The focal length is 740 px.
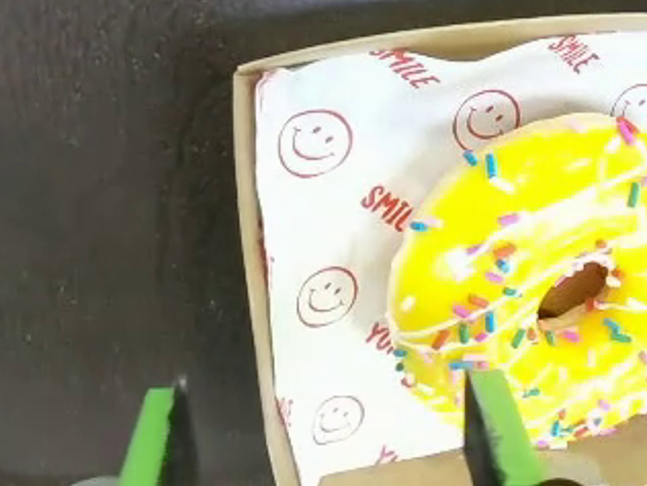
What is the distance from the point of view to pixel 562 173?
0.16 meters

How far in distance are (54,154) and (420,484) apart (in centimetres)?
13.9

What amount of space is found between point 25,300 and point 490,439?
13.5 centimetres

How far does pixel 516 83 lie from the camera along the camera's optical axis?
0.16 m

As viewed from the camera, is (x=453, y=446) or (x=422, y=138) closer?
(x=422, y=138)

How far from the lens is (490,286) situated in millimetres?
166

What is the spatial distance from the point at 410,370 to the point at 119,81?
101mm

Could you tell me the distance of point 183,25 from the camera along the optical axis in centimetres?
16.9

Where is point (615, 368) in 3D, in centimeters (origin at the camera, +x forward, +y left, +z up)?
(18.5, -7.7, -3.4)

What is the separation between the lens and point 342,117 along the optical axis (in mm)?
157

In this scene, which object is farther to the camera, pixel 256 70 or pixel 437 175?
pixel 437 175

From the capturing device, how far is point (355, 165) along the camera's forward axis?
0.16m

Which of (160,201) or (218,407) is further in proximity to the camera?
(218,407)

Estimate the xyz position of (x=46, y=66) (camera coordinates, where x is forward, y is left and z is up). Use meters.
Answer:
(0.169, 0.068, 0.042)

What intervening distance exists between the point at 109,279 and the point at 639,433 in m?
0.17

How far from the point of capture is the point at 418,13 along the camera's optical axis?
173 mm

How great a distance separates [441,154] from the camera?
16.7 cm

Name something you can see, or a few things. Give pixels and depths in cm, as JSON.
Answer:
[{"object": "yellow donut", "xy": [492, 269], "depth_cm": 16.5}]
